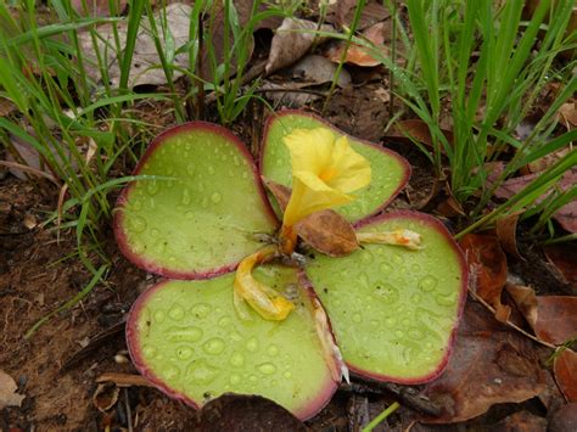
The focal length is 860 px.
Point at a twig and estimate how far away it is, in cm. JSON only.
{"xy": [200, 73], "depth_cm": 54.4}
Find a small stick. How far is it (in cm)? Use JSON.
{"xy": [510, 323], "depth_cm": 51.0}
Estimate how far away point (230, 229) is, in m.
0.509
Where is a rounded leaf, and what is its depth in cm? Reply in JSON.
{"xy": [229, 344], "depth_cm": 46.2}
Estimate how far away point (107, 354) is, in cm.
48.8
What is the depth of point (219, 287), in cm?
48.5
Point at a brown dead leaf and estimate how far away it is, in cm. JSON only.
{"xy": [485, 369], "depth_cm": 49.1}
